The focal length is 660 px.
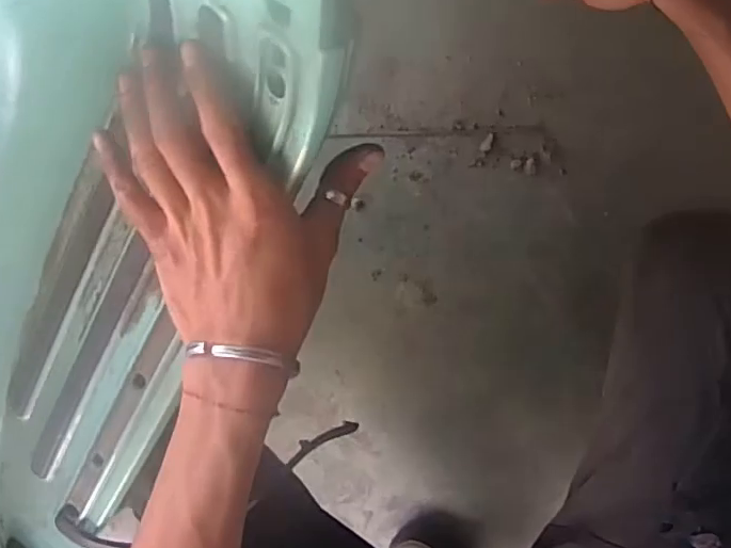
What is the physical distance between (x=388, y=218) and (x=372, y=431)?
0.819 feet

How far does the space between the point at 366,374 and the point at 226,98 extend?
48.6 centimetres

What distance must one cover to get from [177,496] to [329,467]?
48.3 cm

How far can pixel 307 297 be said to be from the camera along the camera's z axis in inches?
13.27

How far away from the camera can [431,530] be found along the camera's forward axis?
2.493ft

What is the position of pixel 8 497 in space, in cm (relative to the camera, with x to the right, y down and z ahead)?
(-27.5, 18.2, 44.2)

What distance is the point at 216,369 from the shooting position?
1.067 feet

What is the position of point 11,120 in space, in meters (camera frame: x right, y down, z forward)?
(-0.192, -0.081, 0.314)

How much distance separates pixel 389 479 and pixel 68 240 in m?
0.513

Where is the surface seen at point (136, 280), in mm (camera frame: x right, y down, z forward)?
(-135, 5, 373)

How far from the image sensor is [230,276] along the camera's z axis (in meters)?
0.317

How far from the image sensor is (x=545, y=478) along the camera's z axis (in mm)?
707

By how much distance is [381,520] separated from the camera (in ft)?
2.543

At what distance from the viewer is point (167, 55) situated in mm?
297

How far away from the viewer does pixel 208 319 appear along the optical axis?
0.325m

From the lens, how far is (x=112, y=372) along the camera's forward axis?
388 millimetres
